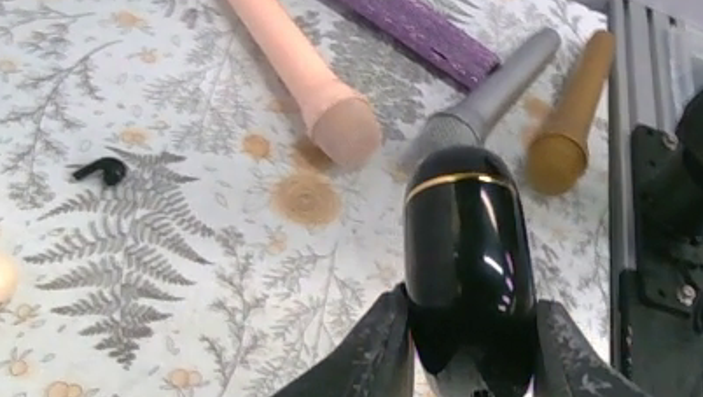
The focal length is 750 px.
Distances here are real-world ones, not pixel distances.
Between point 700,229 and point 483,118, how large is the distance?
0.649ft

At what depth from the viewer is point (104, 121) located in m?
0.539

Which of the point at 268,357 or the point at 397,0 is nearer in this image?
the point at 268,357

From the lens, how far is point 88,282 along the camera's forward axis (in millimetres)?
464

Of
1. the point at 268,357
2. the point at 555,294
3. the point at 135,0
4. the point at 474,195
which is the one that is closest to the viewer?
the point at 474,195

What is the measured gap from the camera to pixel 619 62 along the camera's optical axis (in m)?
0.733

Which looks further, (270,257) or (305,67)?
(305,67)

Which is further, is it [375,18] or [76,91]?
[375,18]

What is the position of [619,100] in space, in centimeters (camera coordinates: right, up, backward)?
(25.7, 9.5, -69.3)

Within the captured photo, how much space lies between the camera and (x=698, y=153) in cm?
52.3

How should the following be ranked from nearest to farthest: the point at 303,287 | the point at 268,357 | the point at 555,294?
the point at 268,357
the point at 303,287
the point at 555,294

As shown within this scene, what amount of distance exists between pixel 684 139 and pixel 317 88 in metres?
0.272

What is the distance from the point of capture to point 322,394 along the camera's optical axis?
9.4 cm

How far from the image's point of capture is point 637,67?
0.734 m

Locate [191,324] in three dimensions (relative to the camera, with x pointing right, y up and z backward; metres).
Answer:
(-0.091, -0.074, -0.460)

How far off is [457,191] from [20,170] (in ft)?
1.412

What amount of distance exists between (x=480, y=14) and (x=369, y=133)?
0.251 metres

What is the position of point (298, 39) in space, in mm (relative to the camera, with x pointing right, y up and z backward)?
(-37, 120, -587)

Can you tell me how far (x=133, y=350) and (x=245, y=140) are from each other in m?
0.176

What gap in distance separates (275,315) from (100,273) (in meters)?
0.103

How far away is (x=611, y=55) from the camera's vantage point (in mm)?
697

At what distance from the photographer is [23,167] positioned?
502 millimetres

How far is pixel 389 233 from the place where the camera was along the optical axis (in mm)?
534
